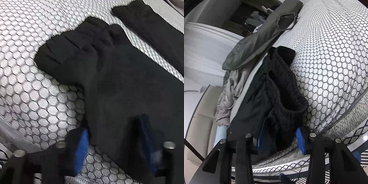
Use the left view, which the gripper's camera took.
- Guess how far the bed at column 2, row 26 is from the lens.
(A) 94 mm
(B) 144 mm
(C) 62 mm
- (B)
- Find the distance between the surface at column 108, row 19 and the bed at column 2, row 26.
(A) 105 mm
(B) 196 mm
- (B)
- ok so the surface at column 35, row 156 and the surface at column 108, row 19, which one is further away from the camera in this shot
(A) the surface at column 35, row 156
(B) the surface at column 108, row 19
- (B)
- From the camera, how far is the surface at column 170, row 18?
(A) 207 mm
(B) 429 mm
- (B)
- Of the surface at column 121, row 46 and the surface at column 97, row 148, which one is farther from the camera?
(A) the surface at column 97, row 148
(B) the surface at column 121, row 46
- (B)
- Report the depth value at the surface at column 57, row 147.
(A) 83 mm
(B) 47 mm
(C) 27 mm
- (A)
